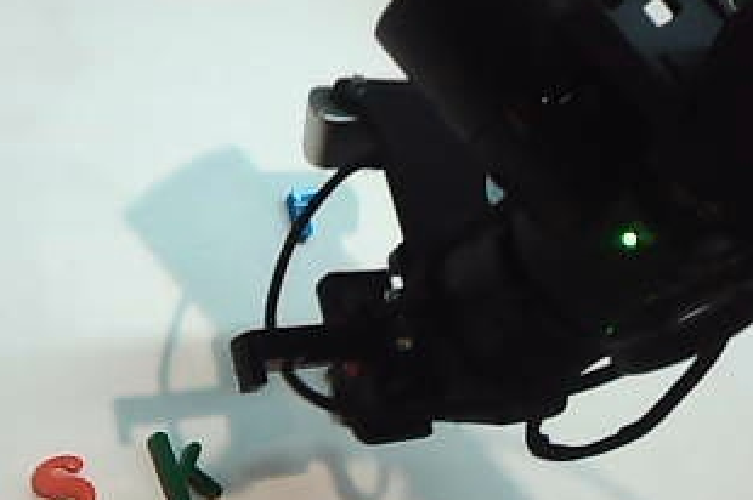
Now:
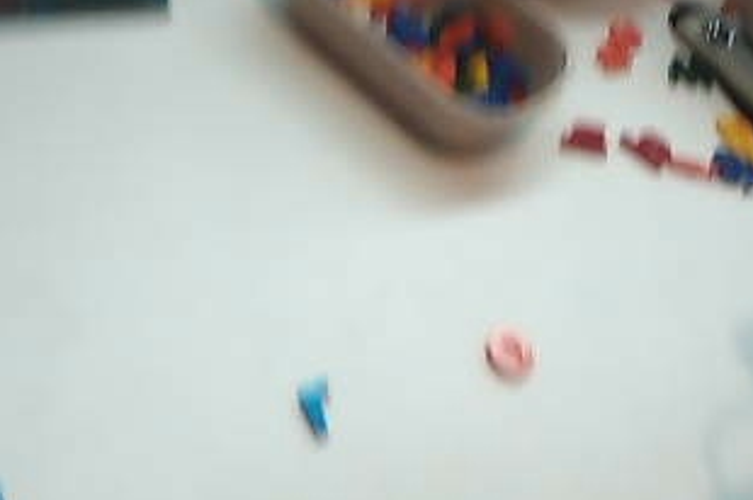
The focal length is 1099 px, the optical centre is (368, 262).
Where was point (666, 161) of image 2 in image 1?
hidden
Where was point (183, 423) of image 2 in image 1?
[168, 194]
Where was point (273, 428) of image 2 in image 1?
[255, 223]
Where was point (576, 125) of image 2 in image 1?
hidden
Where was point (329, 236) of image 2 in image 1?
[352, 52]
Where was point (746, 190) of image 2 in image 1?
out of view
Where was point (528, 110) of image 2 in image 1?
out of view
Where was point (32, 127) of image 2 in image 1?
out of view
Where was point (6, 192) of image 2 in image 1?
out of view
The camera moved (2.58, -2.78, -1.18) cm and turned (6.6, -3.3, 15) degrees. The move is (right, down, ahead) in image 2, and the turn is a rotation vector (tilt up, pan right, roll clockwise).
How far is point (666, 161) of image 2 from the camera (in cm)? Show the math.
In image 1: hidden, so can't triangulate
Estimated depth ≈ 70.0 cm
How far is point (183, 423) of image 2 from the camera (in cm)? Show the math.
In image 1: (168, 194)
Lens distortion: small
Corrected for the turn = (168, 194) rotated by (-6.6, 3.3, -15) degrees = (238, 365)
Parallax in y = 365 - 423 = -58 px
Pixels from centre = 365 - 262 = 103 px
Depth = (focal length * move down - pixels from centre * move ahead) / parallax = (1099 * (-2.78) - 103 * (-1.18)) / (-58) = (-3055.22 - (-121.54)) / (-58) = -2933.68 / (-58) = 50.6 cm
